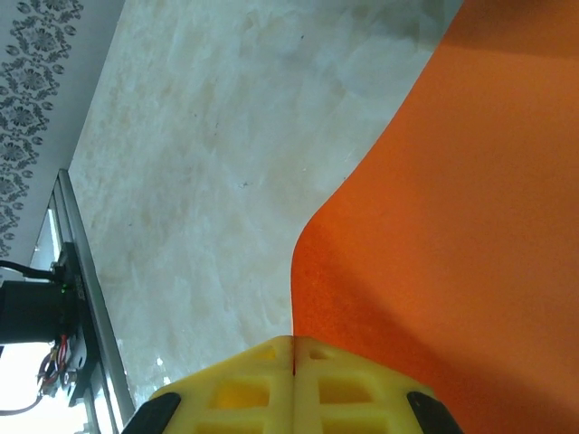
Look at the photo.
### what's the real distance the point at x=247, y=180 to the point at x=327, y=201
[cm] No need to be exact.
About 6 centimeters

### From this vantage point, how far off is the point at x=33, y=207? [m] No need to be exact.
About 0.60 meters

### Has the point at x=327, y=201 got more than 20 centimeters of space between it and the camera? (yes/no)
No

